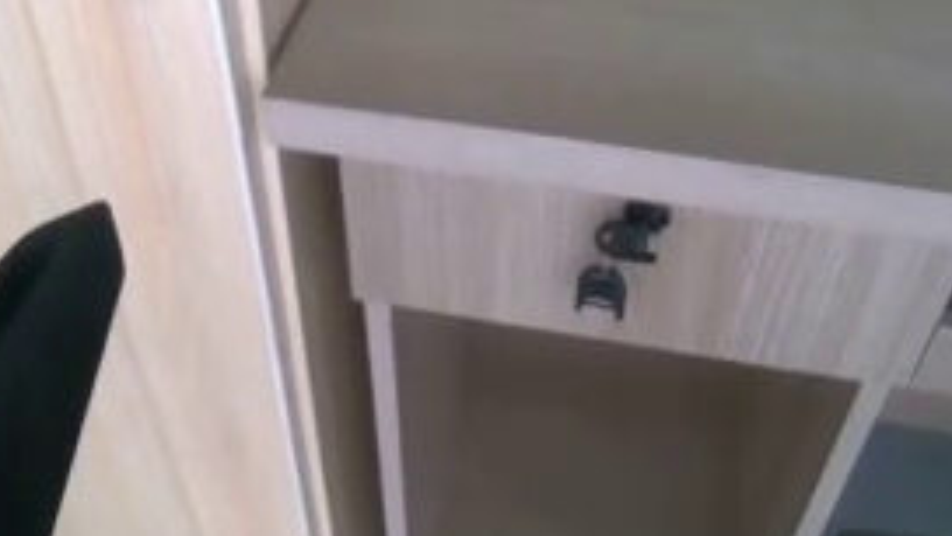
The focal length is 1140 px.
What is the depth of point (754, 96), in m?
0.497
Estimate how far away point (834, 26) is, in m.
0.528
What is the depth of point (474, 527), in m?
0.954
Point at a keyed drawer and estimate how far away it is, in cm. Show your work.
Location: (778, 296)
Edges: (352, 233), (934, 316)
Size in the image = sqrt((934 - 352)^2 + (316 - 233)^2) = 588 px
Real size ≈ 27.7 cm
Depth = focal length * real size / size in the image = 1140 * 27.7 / 588 = 53.7 cm
